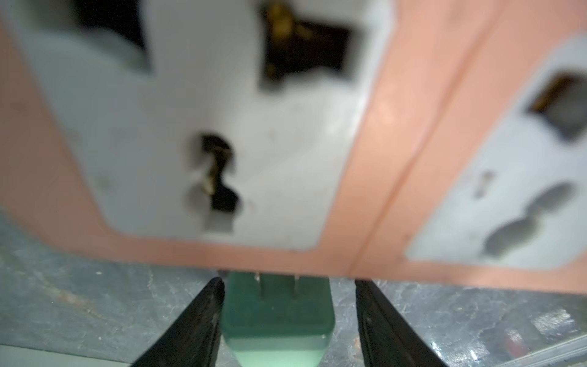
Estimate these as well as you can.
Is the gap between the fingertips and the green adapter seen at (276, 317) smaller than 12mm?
no
